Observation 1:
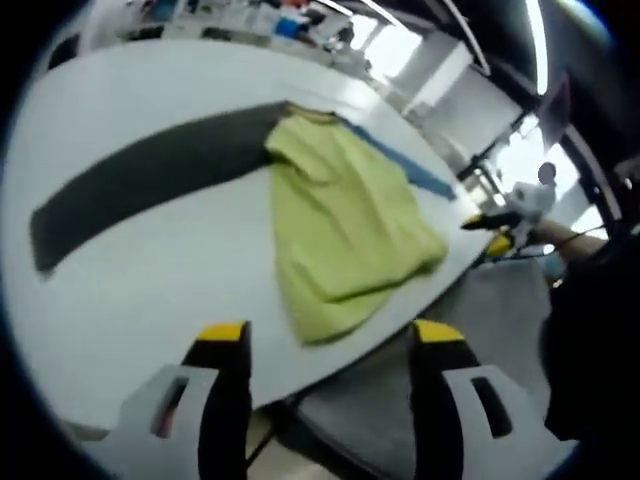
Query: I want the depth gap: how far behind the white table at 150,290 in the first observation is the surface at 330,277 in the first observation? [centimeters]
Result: 8.2 cm
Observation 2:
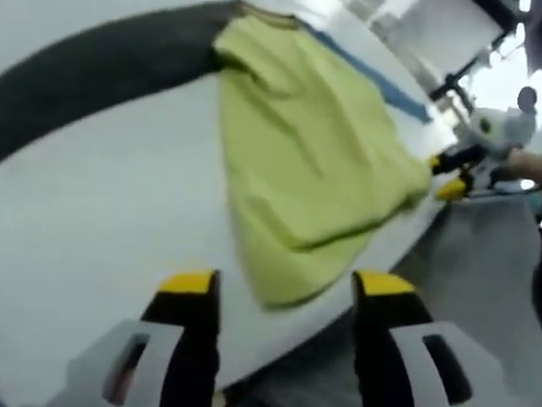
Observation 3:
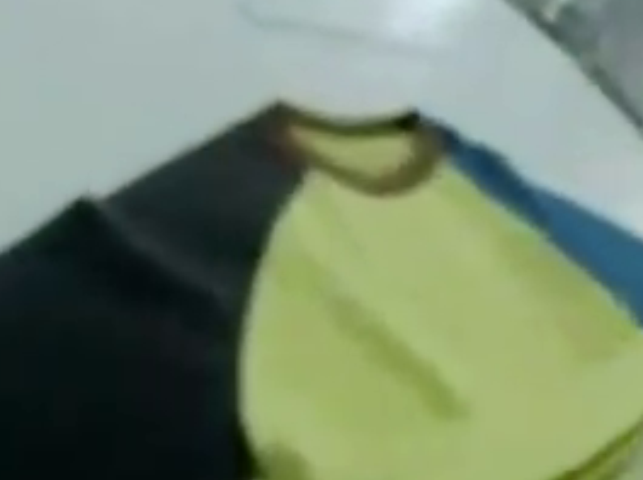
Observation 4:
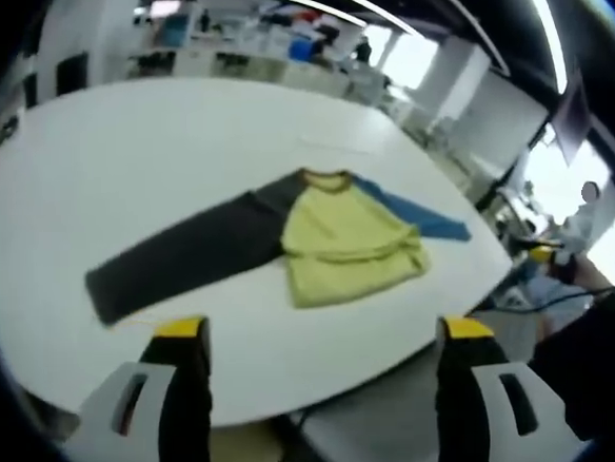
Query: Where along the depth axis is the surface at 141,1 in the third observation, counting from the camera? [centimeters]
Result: 36.8 cm
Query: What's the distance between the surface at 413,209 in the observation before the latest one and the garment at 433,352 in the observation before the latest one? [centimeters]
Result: 10.4 cm
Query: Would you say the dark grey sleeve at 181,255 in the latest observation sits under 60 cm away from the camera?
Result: yes
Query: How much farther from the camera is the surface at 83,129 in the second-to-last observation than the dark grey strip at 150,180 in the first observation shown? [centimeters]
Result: 10.0 cm
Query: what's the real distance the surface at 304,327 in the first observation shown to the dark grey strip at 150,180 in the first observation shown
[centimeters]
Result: 20.5 cm
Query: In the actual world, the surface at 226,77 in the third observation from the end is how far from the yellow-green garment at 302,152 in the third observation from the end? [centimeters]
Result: 9.9 cm
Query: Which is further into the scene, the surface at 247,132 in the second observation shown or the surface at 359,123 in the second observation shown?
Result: the surface at 359,123 in the second observation shown
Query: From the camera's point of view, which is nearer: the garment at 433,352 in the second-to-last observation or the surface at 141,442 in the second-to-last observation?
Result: the surface at 141,442 in the second-to-last observation
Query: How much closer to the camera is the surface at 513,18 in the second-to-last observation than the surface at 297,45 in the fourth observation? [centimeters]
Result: 92.2 cm
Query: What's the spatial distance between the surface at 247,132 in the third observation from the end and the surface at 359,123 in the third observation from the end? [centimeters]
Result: 15.8 cm
